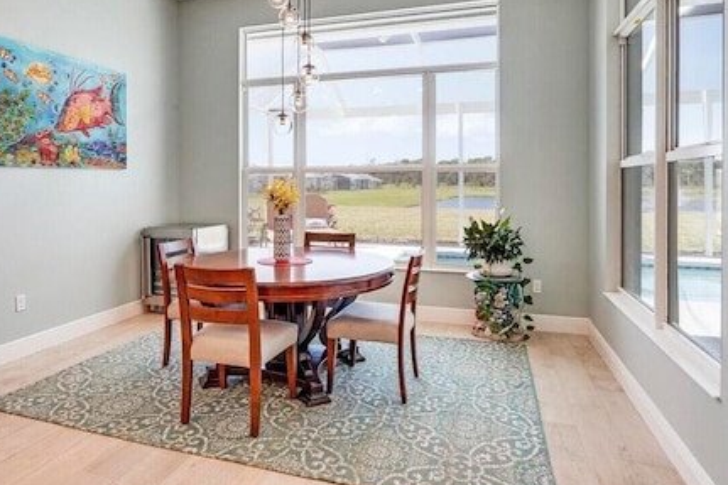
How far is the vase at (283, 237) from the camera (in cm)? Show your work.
Edge pixels: (282, 212), (282, 262)
Real size ≈ 30.9 cm
Size in pixels = 262 − 212 = 50 px
Focal length ≈ 510 px
Distance = focal length × real size ÷ size in pixels = 510 × 30.9 ÷ 50 = 315.2 cm
